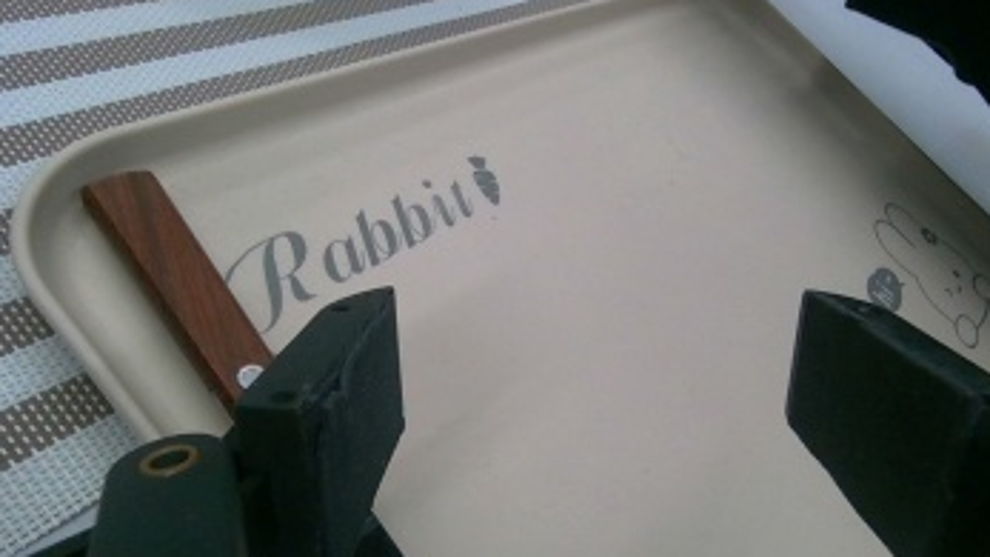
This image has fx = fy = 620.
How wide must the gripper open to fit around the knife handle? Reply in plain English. A gripper closing on the knife handle needs an opening of about 1.4 centimetres.
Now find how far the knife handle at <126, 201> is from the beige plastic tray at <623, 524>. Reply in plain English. The segment joining the beige plastic tray at <623, 524> and the knife handle at <126, 201> has a length of 14.5 centimetres.
